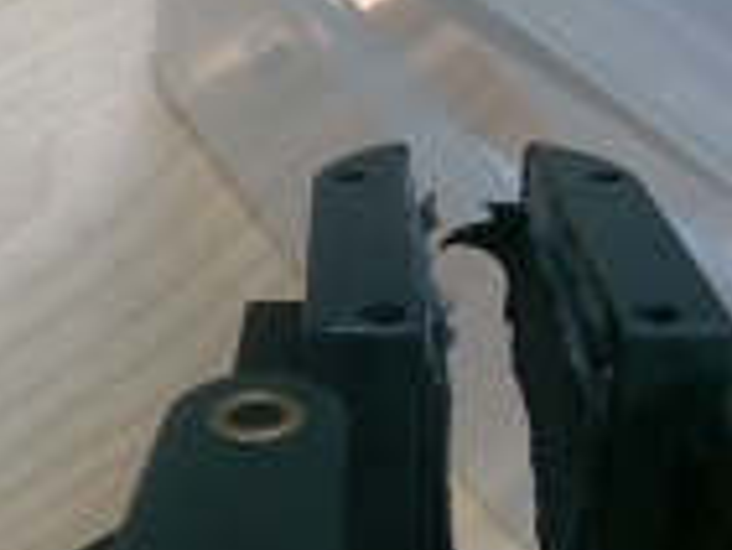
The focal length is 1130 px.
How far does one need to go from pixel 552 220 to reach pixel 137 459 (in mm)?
156

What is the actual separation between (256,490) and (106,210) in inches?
7.75

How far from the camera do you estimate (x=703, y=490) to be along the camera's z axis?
8.2 centimetres

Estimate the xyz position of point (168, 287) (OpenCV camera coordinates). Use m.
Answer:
(-0.044, 0.003, 0.256)

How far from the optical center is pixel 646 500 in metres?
0.09

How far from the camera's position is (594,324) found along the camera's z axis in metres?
0.09

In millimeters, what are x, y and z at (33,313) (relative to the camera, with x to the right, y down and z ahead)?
(-73, 8, 248)

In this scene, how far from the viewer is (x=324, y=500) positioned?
0.229ft

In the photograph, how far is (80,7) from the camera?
27.2 cm

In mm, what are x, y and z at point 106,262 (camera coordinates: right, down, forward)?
(-58, -3, 255)

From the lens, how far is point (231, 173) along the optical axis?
263mm

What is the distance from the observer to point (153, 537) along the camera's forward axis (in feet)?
0.22

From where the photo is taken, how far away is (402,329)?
0.282ft

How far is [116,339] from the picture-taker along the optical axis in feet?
0.82
